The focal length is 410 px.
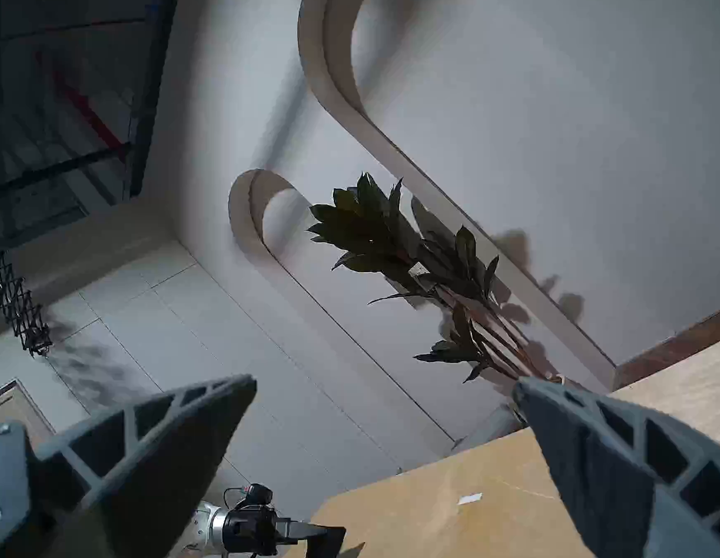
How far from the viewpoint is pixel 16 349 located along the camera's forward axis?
7.063ft

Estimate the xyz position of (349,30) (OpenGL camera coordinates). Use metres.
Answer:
(-0.058, 1.163, -1.797)

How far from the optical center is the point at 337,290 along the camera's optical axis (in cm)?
267.3

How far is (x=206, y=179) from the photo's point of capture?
2612mm

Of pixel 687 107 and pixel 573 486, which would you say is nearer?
pixel 573 486

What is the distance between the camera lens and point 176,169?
274.9 centimetres

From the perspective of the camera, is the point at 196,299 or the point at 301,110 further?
the point at 196,299

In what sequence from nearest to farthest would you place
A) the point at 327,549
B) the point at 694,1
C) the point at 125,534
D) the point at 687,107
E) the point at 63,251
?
the point at 125,534 → the point at 327,549 → the point at 694,1 → the point at 687,107 → the point at 63,251

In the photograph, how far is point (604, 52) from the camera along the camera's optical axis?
3.743 ft

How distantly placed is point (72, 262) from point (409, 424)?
2489 mm

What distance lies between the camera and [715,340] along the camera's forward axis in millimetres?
1309

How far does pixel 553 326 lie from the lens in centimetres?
174.7

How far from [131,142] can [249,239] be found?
1.089 m

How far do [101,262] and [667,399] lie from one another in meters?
3.152

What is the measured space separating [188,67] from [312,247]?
1.299 metres

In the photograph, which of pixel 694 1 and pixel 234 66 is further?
pixel 234 66

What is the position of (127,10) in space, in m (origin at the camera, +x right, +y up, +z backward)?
(-2.282, 2.584, -3.501)

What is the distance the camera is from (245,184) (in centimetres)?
257.1

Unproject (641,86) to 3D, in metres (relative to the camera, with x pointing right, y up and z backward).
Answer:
(0.895, 0.615, -1.124)

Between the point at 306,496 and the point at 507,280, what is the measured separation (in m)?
1.843

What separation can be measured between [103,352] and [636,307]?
2.910 m

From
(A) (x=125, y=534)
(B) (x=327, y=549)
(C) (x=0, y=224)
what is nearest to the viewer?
(A) (x=125, y=534)

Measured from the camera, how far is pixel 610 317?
67.60 inches
